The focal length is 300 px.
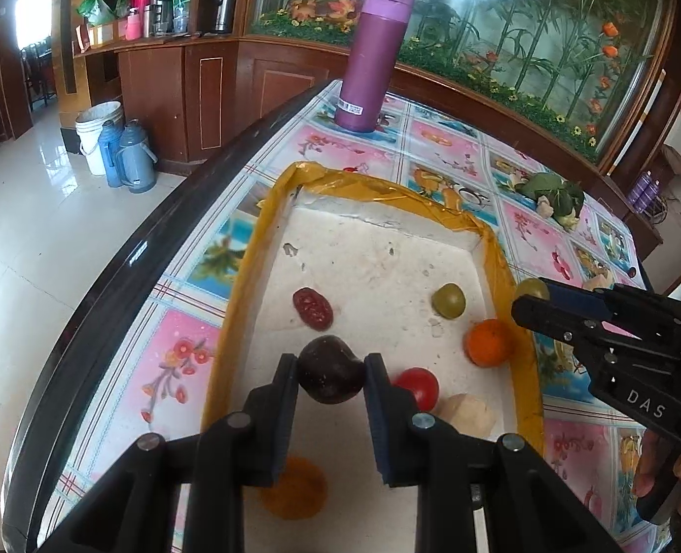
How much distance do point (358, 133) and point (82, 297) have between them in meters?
1.16

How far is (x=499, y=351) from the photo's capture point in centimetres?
18.2

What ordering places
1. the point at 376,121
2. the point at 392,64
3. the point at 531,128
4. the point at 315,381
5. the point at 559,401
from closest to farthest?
the point at 315,381 < the point at 559,401 < the point at 392,64 < the point at 376,121 < the point at 531,128

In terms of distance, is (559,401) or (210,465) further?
(559,401)

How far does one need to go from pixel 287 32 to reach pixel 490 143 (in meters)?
1.02

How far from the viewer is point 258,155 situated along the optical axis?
0.29 metres

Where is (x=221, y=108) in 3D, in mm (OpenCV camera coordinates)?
(-542, -785, 1175)

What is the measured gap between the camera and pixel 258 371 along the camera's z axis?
0.531 ft

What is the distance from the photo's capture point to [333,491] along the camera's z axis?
0.13 metres

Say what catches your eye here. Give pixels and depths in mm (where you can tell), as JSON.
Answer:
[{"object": "dark plum", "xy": [332, 376], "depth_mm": 105}, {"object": "red date", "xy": [313, 307], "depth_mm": 182}, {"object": "yellow-rimmed tray", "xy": [502, 260], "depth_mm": 226}, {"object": "small orange fruit", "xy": [293, 487], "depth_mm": 107}, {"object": "pale chunk", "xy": [466, 413], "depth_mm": 140}, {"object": "cherry tomato", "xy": [416, 386]}]

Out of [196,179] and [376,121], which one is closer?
[196,179]

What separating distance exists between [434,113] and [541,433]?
52.7 centimetres

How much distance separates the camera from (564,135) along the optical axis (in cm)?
99.6

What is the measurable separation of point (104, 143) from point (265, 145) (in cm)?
136.6

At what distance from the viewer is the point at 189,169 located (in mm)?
1333

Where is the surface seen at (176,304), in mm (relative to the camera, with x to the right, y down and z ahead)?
(-107, 18, 177)

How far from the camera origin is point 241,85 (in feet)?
3.65

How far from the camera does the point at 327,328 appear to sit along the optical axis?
7.52 inches
